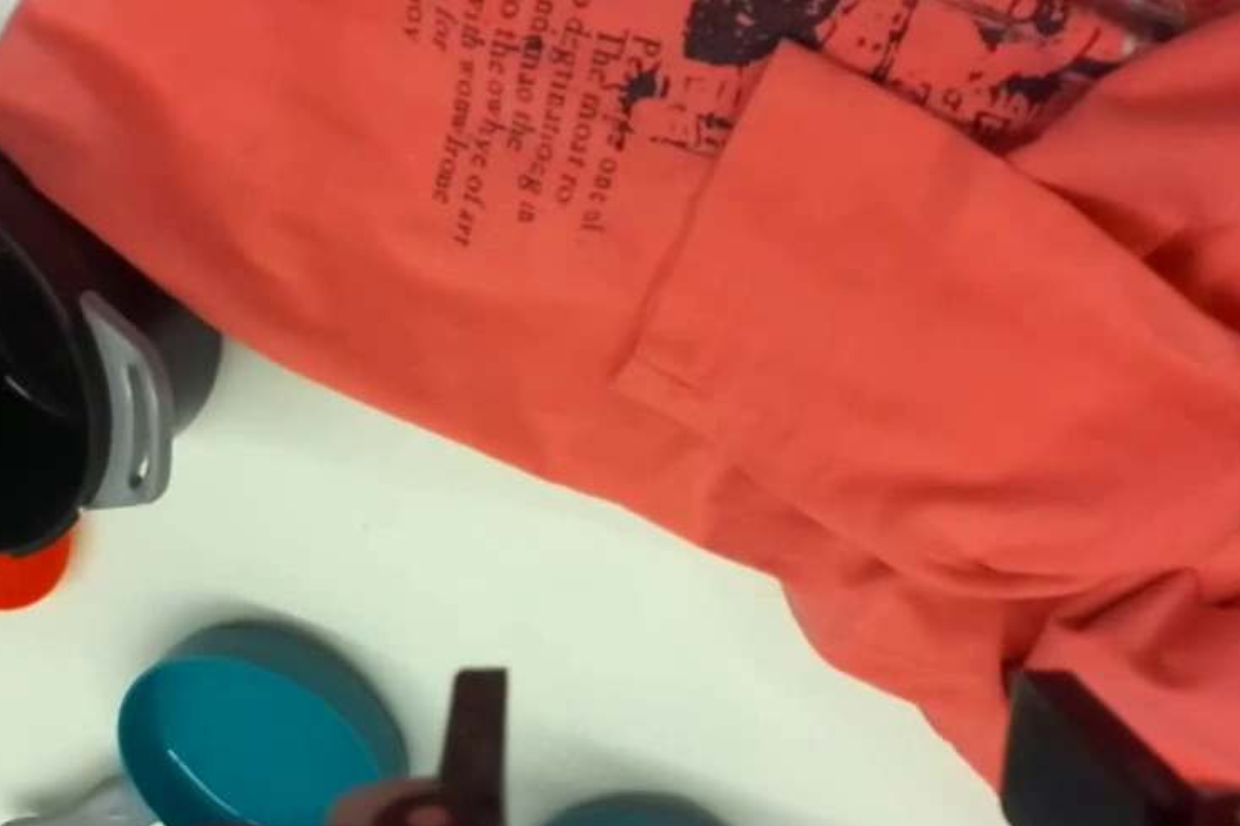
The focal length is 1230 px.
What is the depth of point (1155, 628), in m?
0.345
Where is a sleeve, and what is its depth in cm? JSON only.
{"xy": [919, 348], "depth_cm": 33.7}
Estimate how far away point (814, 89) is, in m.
0.308
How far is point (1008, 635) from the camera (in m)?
0.361
